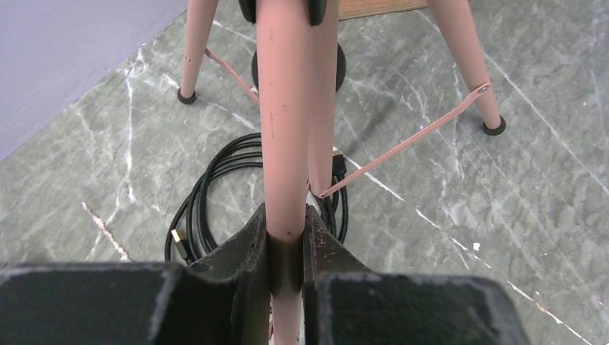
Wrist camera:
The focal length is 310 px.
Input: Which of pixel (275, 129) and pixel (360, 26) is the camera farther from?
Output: pixel (360, 26)
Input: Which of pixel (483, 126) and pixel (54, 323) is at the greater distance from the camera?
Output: pixel (483, 126)
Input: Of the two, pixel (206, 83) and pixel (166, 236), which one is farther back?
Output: pixel (206, 83)
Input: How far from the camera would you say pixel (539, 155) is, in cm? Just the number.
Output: 31
